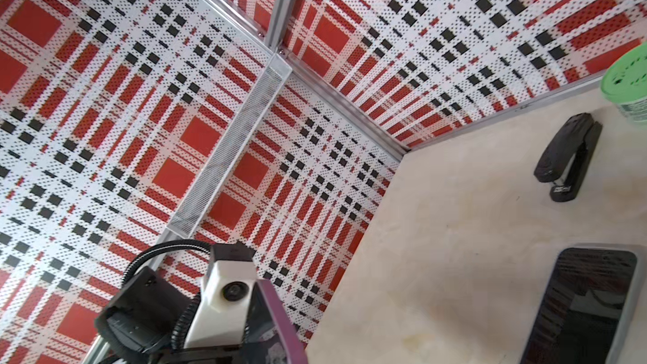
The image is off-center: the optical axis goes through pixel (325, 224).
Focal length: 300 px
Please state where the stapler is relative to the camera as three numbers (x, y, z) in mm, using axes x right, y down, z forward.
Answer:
(288, -91, 365)
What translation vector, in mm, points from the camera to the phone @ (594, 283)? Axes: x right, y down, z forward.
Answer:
(252, 54, 294)
